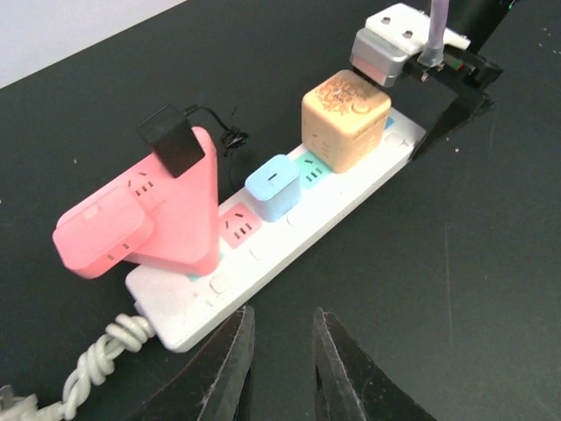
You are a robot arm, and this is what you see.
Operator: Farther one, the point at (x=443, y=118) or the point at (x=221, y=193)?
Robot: the point at (x=221, y=193)
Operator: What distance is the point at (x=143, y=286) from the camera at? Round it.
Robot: 25 centimetres
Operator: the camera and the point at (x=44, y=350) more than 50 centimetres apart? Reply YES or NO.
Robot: NO
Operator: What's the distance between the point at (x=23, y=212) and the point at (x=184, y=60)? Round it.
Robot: 28 centimetres
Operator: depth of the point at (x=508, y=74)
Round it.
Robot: 44 centimetres
